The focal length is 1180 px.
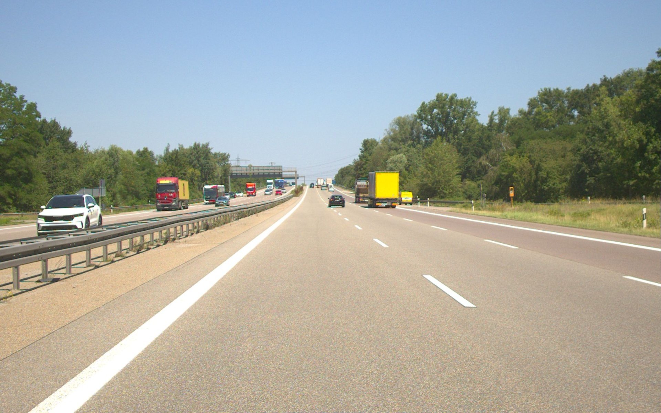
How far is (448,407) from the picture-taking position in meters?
8.37

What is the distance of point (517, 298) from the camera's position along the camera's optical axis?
681 inches

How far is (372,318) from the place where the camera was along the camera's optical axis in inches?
568

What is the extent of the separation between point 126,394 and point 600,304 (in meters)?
9.25

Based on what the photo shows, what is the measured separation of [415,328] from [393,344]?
1563 mm

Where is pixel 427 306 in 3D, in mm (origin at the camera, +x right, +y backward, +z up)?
(1334, -15821, -1390)

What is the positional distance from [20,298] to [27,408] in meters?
8.80

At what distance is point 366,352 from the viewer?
11334mm

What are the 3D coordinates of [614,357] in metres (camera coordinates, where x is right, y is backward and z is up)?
(2.67, -11.02, -1.44)

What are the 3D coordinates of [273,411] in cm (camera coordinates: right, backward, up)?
(-38, -821, -145)

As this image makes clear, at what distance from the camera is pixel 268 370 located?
10060mm

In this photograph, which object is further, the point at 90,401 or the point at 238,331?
the point at 238,331

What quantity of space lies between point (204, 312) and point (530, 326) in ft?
13.5

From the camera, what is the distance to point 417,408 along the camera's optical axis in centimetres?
830

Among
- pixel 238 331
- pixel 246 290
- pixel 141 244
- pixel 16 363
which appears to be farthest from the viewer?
pixel 141 244

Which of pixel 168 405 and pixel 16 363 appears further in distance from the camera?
pixel 16 363

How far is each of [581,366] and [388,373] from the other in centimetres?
181

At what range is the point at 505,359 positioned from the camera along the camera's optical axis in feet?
35.5

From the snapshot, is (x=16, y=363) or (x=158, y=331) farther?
(x=158, y=331)

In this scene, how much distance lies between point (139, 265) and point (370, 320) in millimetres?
11240

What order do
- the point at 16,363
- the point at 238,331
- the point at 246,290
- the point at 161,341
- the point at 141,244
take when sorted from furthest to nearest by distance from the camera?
1. the point at 141,244
2. the point at 246,290
3. the point at 238,331
4. the point at 161,341
5. the point at 16,363

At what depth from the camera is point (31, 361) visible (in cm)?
1049

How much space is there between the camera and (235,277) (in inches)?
821
